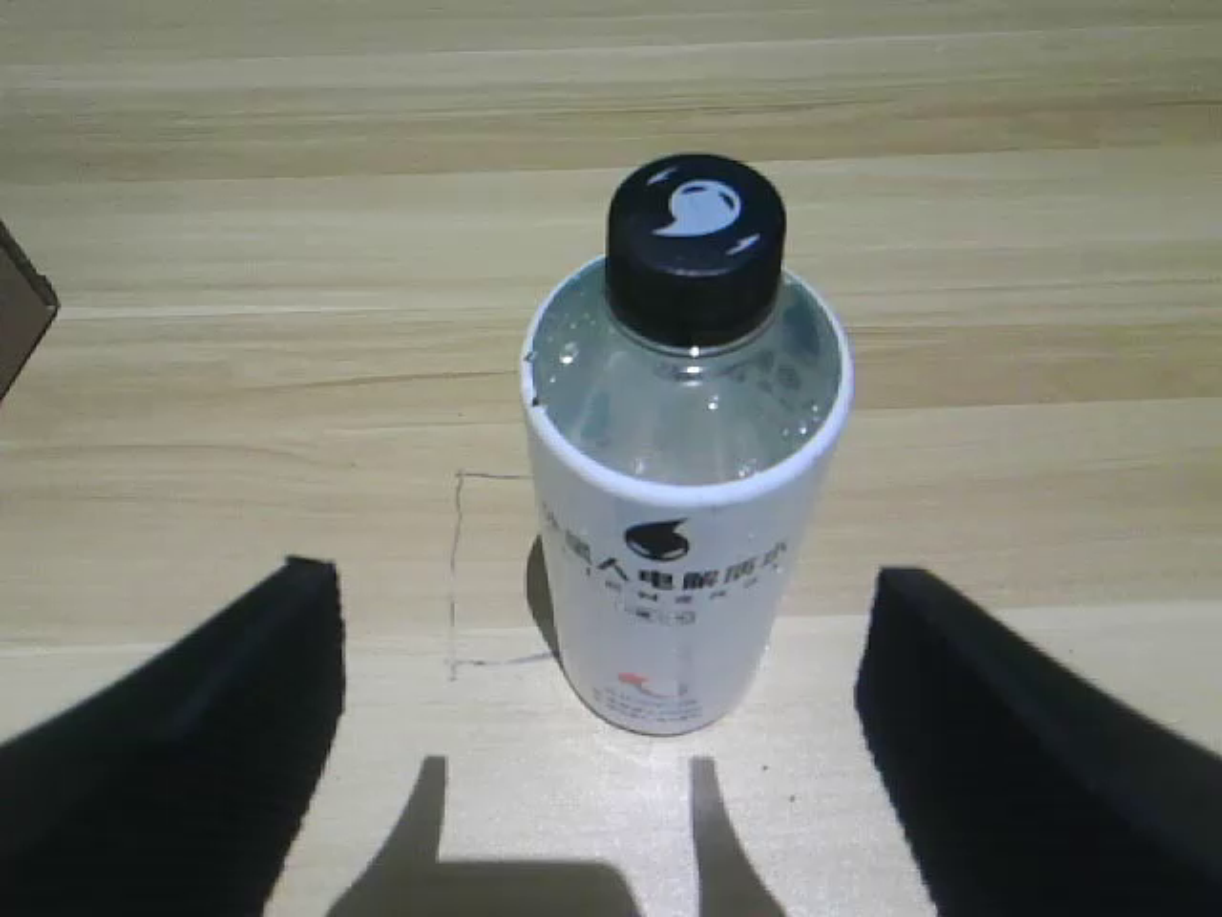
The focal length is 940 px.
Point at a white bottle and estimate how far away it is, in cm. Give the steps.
Location: (684, 480)
Edge pixels: (521, 388), (814, 493)
Size in the image = √((814 - 521)² + (493 - 388)²) = 311 px
Real size ≈ 5.9 cm
Distance from the camera = focal length × real size / size in the image = 940 × 5.9 / 311 = 17.8 cm
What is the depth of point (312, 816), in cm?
27.9
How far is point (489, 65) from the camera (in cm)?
47.8
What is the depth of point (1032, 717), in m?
0.084
